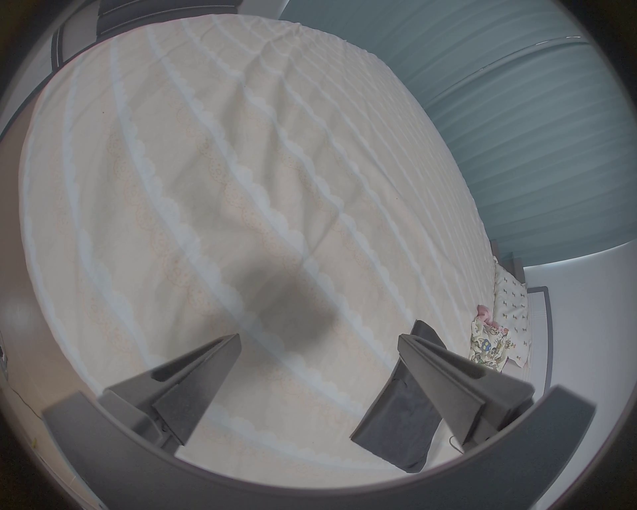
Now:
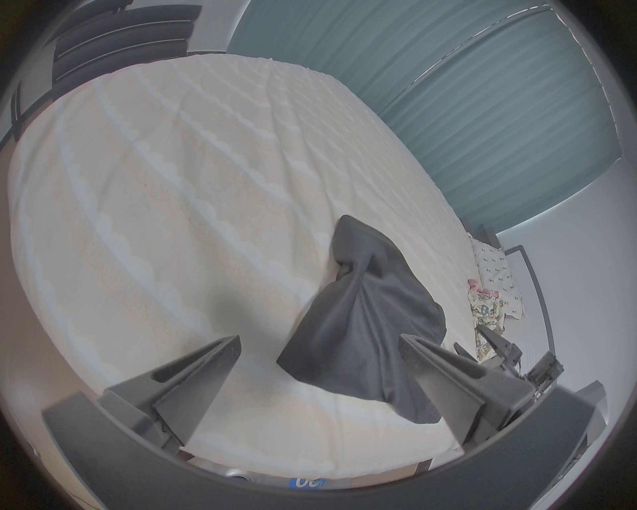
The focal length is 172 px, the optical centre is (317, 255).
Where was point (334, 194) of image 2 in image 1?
[291, 134]
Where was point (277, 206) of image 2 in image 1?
[197, 130]
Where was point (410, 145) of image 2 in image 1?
[452, 145]
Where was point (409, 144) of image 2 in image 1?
[451, 144]
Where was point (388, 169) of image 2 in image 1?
[404, 145]
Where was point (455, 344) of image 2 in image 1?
hidden
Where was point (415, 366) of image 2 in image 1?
on the gripper
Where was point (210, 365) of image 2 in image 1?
on the gripper
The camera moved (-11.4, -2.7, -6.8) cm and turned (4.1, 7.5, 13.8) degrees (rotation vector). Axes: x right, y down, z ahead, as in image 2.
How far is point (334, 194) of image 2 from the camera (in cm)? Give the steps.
Same point in image 1: (291, 134)
Lens distortion: too large to triangulate
Estimated depth ≈ 25.2 cm
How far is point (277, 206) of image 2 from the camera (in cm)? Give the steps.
Same point in image 1: (197, 130)
Lens distortion: too large to triangulate
Estimated depth ≈ 18.0 cm
